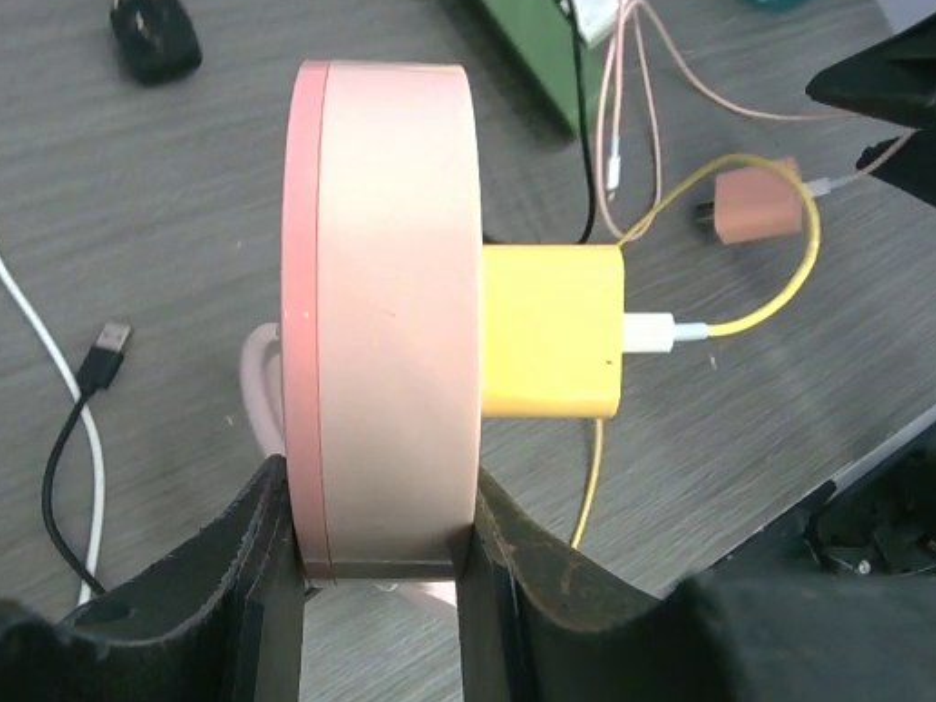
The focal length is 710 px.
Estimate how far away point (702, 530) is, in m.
0.391
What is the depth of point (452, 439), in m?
0.103
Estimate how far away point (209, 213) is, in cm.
33.6
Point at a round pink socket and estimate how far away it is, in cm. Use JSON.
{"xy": [380, 314], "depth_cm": 9.7}
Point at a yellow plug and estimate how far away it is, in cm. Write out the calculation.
Pixel: (550, 336)
Edges: (553, 245), (553, 416)
Span in the image = 416 - 245 = 171 px
True span ~ 4.0 cm
Depth = focal length * true span / span in the image = 710 * 4.0 / 171 = 16.6 cm
